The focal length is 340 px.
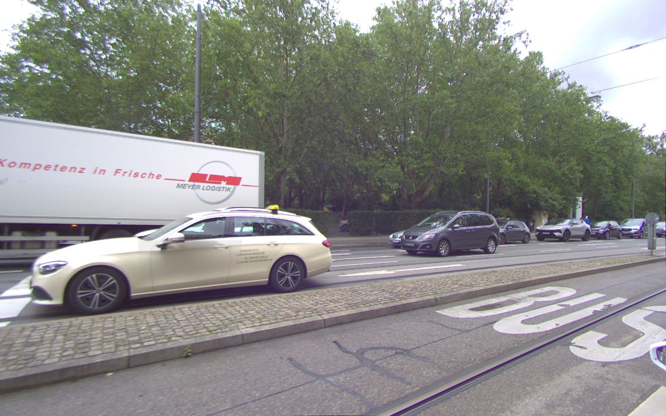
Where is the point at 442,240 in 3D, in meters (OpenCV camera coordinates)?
(4.03, 1.07, 12.89)

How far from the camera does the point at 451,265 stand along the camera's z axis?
31.9 ft

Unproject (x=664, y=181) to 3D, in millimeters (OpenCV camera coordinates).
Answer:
(62206, -5265, 64557)

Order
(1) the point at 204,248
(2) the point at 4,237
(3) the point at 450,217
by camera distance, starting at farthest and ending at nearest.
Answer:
(3) the point at 450,217 → (2) the point at 4,237 → (1) the point at 204,248

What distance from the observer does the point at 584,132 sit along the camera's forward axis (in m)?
41.3

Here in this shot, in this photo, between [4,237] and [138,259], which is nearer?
[138,259]

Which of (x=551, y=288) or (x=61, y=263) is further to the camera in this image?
(x=551, y=288)

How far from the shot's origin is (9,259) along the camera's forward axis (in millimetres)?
9669

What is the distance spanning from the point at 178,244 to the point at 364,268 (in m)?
4.87

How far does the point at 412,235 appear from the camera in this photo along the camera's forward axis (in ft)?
42.3

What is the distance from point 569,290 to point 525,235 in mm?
17224

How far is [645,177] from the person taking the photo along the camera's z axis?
203 feet

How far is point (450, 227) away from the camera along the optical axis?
520 inches

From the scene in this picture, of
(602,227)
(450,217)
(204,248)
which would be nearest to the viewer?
(204,248)

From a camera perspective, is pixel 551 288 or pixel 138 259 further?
pixel 551 288

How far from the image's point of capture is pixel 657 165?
2466 inches

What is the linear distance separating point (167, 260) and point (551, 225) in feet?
86.4

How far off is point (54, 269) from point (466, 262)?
383 inches

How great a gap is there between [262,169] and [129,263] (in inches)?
295

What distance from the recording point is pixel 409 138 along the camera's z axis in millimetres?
23840

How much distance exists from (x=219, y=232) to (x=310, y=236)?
1749 mm

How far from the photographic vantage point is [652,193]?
207 ft

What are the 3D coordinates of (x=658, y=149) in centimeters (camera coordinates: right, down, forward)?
(6288, -1151, 6655)
